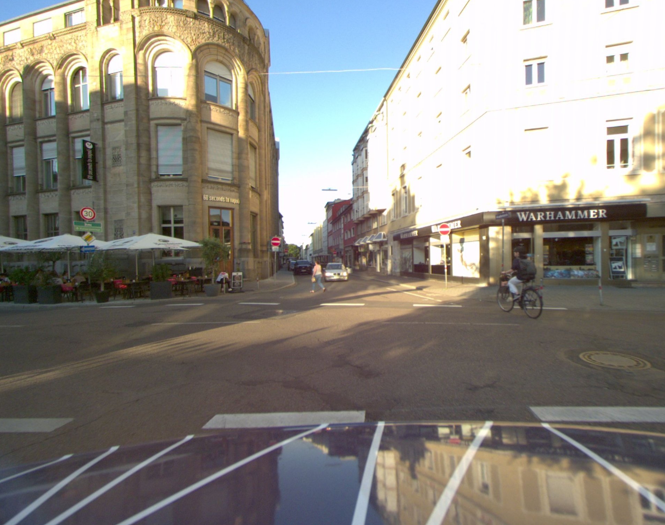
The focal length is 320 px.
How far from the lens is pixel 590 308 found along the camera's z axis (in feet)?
29.2

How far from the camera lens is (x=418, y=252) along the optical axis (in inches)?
959

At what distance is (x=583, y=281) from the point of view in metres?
12.8

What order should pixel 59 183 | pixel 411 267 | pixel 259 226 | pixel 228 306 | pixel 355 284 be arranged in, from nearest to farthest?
pixel 228 306 → pixel 355 284 → pixel 411 267 → pixel 259 226 → pixel 59 183

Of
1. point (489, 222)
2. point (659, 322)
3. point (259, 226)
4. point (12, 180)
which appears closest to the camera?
point (659, 322)

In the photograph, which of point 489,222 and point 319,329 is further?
point 489,222

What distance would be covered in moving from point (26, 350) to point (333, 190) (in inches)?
913

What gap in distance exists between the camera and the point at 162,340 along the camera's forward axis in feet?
24.7

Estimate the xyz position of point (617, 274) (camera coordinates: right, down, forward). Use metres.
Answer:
(12.78, 0.54, 12.40)

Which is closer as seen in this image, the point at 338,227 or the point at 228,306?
the point at 228,306

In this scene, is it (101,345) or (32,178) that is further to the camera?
(32,178)

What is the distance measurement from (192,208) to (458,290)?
17826mm

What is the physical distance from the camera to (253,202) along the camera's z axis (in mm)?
26116

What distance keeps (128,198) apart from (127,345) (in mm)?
19413

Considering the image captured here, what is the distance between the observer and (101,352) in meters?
6.91

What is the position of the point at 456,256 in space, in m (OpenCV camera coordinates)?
(7.37, -0.36, 17.69)

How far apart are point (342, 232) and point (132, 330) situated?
51.3 meters

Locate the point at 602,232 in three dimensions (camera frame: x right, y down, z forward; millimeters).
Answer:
(12068, -1336, 12466)

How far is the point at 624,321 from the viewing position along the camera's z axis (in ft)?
22.8

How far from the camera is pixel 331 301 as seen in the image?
12499 millimetres

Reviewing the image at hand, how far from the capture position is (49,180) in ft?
93.9

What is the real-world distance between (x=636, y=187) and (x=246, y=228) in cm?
2319

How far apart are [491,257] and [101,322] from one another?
49.0ft
